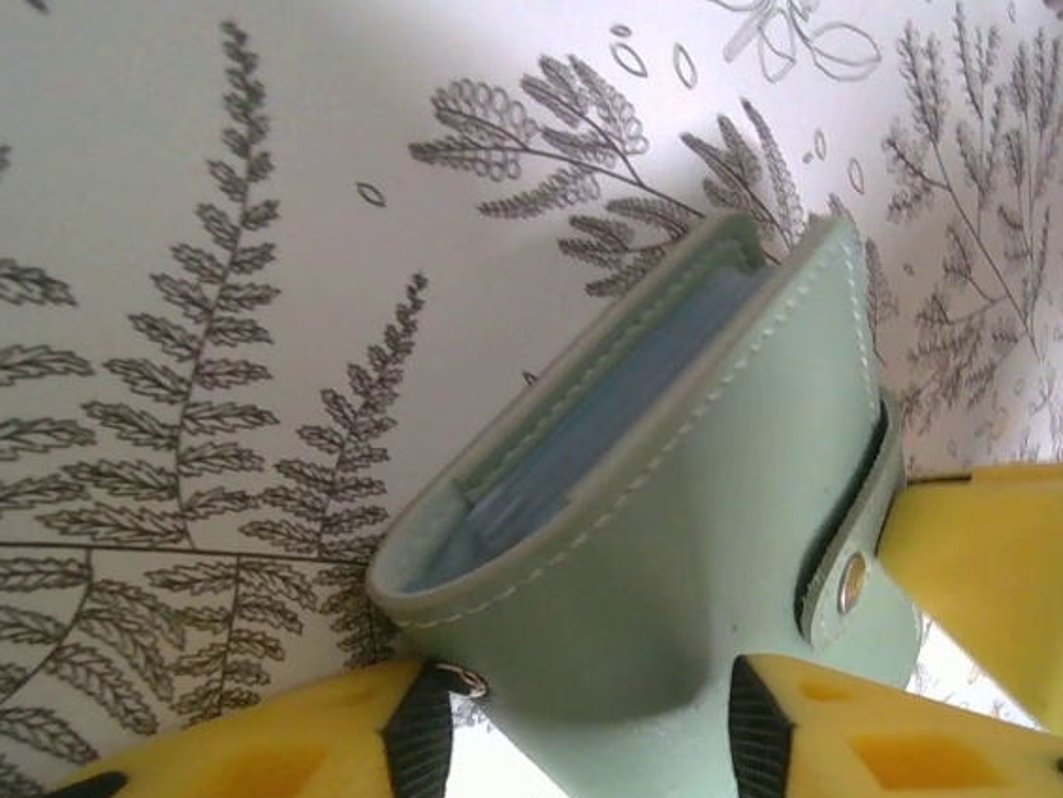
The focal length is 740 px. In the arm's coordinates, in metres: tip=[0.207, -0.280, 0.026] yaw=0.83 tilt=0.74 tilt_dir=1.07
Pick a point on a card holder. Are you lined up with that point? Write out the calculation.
Card holder: pixel (663, 516)
Where the gripper would land, going straight down: (588, 687)
Gap right in the picture ≈ 0.007 m
Gap up in the picture ≈ 0.024 m
Picture right, in the arm's axes = (cos(yaw), sin(yaw)) = (cos(0.83), sin(0.83)) = (0.675, 0.738)
Picture up, in the arm's axes = (-sin(yaw), cos(yaw)) = (-0.738, 0.675)
Move = gap right · picture right + gap up · picture up = 0.007 · (0.675, 0.738) + 0.024 · (-0.738, 0.675) = (-0.013, 0.021) m
Target = tip + move = (0.207, -0.280) + (-0.013, 0.021) = (0.194, -0.259) m
Distance to move = √((-0.013)² + 0.021²) = 0.025 m
Lined up (within 0.02 m)? 0.025 ≥ 0.02, so no
